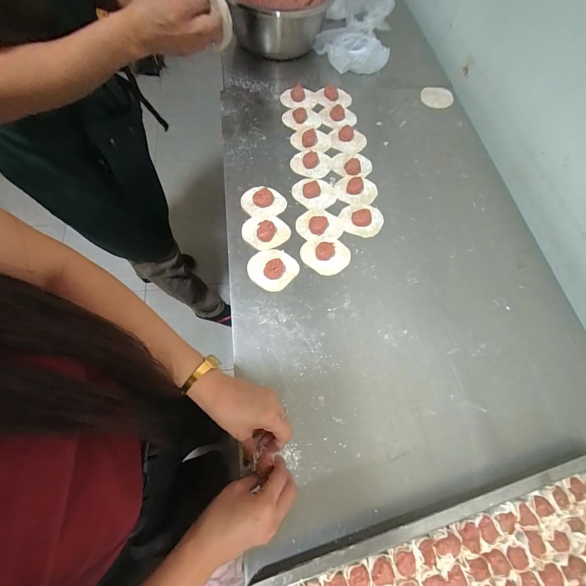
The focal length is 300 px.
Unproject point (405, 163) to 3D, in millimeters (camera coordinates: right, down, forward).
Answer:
(245, -281, 657)

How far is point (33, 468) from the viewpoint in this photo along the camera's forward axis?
5.57 inches

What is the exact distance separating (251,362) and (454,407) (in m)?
0.32

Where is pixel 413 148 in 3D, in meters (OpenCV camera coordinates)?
(0.268, -0.323, 0.675)

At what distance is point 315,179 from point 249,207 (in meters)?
0.15

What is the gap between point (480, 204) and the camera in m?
0.62

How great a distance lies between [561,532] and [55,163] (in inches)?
38.58

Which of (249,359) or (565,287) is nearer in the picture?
(249,359)

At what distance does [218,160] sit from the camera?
5.659 feet

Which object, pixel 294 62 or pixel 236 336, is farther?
pixel 294 62

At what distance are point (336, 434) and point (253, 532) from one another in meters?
0.17

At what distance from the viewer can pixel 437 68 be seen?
0.77 metres

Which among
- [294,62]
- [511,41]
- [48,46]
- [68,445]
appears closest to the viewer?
[68,445]

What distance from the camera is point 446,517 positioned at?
0.36m

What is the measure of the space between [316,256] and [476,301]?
291 mm

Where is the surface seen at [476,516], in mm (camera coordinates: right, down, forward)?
(227, 276, 375)

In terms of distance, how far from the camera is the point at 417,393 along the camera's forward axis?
46.5 centimetres

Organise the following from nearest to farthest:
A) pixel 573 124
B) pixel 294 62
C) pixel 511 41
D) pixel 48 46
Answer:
pixel 48 46 < pixel 573 124 < pixel 511 41 < pixel 294 62

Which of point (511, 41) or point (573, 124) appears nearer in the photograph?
point (573, 124)

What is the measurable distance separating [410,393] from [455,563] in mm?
196

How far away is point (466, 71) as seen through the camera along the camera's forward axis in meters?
0.75

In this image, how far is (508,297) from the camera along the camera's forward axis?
539mm

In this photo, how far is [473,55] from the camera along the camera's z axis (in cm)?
72.6
